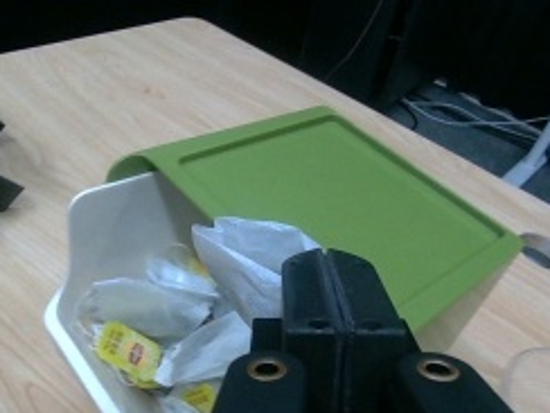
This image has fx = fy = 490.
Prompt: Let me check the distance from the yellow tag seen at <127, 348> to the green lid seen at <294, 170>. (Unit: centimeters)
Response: Around 12 centimeters.

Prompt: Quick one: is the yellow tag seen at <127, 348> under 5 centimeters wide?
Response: Yes.

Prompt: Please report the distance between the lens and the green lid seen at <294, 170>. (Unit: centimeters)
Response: Around 24 centimeters.

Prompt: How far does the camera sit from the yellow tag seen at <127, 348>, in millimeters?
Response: Around 250 millimeters.

